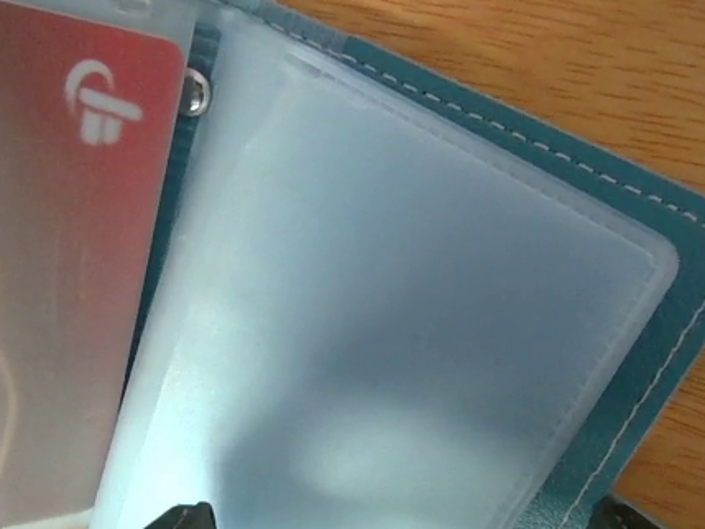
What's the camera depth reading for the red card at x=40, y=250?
9.1 centimetres.

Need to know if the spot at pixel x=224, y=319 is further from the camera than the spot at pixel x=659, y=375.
Yep.

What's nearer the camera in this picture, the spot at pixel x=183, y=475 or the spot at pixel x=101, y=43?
The spot at pixel x=101, y=43.

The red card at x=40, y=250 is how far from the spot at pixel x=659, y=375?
8.5 centimetres.

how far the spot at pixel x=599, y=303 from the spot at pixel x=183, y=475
7.4 centimetres.

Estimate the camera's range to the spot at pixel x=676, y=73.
7.4 centimetres.

